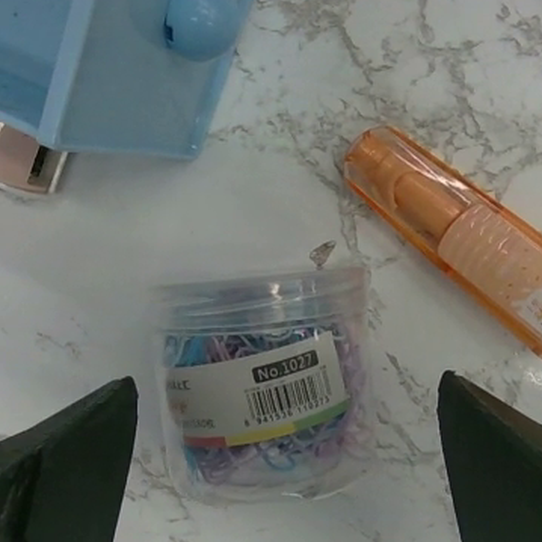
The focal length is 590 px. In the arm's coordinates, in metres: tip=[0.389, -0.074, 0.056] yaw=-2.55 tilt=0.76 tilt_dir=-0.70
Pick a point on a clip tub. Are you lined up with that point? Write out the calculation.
Clip tub: pixel (261, 399)
Spot straight below the gripper: (285, 391)
Error right in the image ≈ -0.002 m
Error up in the image ≈ 0.002 m
Image right, in the arm's axes = (cos(yaw), sin(yaw)) = (cos(-2.55), sin(-2.55)) = (-0.830, -0.558)
Image up, in the arm's axes = (-sin(yaw), cos(yaw)) = (0.558, -0.830)
Move = error right * image right + error up * image up = -0.002 * (-0.830, -0.558) + 0.002 * (0.558, -0.830) = (0.003, -0.001) m
Target = tip + move = (0.389, -0.074) + (0.003, -0.001) = (0.392, -0.075) m
Distance to move = sqrt(0.003^2 + (-0.001)^2) = 0.003 m
Lined up (within 0.02 m)? 0.003 < 0.02, so yes
